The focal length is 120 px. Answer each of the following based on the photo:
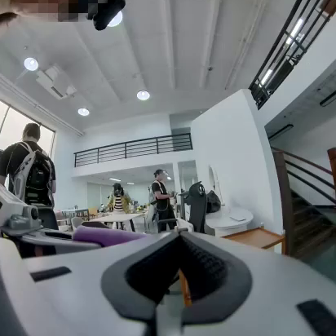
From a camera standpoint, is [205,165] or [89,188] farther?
[89,188]

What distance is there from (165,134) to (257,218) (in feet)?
15.872

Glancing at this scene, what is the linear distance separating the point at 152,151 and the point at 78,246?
505.4 centimetres

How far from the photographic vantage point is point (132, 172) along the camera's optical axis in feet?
18.186

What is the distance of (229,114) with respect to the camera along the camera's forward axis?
1419 millimetres

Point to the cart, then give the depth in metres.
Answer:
[256,239], 0.582 metres

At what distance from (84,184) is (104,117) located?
3586 mm

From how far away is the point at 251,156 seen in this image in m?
1.070

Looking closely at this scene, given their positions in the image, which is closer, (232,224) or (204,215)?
(232,224)

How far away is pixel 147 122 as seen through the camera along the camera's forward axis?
5534 millimetres

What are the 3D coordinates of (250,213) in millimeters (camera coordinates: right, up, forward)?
(735, -417, 929)

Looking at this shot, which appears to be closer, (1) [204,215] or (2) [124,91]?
(1) [204,215]

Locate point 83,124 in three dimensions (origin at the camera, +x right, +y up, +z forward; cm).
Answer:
(-444.6, 228.6, 574.0)

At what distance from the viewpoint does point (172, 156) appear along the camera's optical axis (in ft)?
15.942

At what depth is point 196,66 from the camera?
4.050 m

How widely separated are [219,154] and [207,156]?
843 millimetres

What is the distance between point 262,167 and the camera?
3.007 ft

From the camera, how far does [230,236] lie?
745 mm
